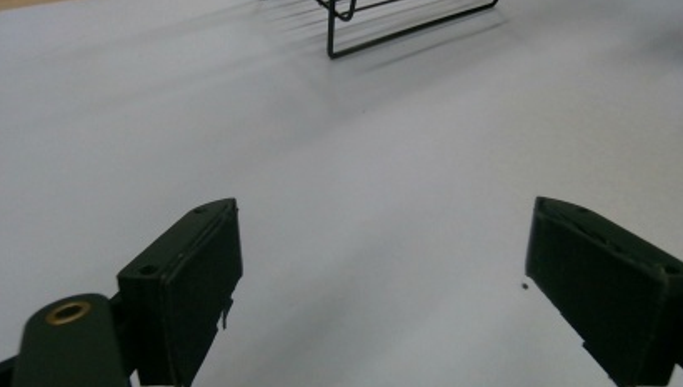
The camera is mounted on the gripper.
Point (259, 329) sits 0.147 m from the camera.
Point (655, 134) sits 0.246 m from the camera.
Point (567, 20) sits 0.340 m from the camera.
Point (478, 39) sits 0.304 m from the camera.
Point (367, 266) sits 0.168 m from the camera.
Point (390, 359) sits 0.144 m from the camera.
